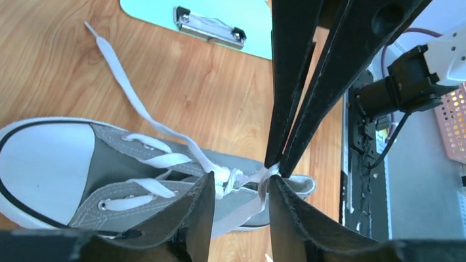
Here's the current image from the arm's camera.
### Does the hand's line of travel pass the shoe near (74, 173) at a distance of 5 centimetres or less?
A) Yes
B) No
B) No

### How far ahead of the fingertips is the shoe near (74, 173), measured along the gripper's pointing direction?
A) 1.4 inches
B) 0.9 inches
B) 0.9 inches

